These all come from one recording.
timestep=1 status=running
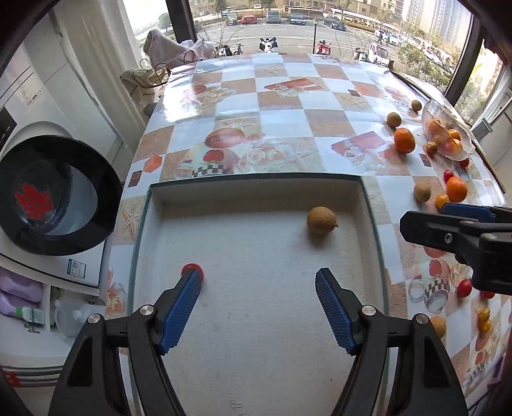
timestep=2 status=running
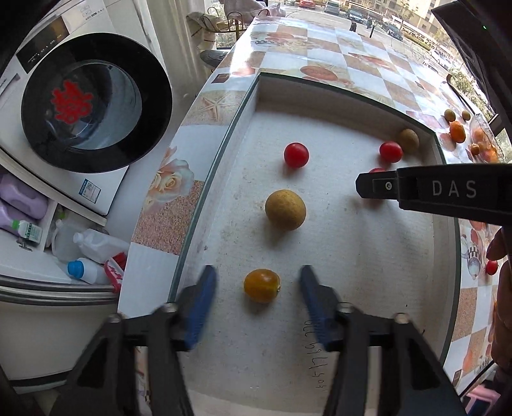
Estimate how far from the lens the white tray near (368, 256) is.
13.0 centimetres.
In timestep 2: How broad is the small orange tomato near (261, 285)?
2.2 centimetres.
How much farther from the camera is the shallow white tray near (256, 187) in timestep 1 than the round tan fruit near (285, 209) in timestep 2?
6.6 centimetres.
